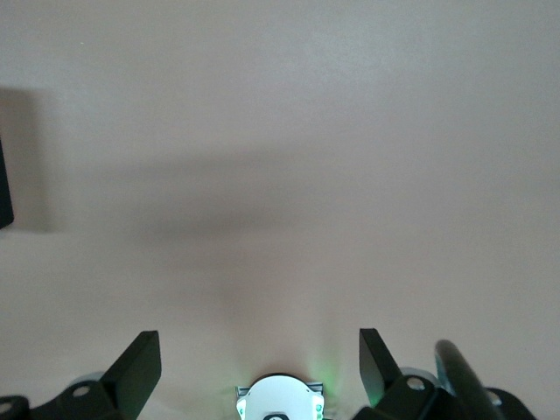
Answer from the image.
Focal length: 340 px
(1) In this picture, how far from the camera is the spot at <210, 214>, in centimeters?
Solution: 60.7 cm
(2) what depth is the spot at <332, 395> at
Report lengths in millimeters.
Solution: 724 mm
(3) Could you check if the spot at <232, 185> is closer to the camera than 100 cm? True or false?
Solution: true
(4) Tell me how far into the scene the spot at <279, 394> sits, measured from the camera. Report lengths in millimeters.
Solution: 680 mm
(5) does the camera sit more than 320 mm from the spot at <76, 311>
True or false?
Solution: true
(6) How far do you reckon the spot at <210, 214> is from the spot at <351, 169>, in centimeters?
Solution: 26.0 cm
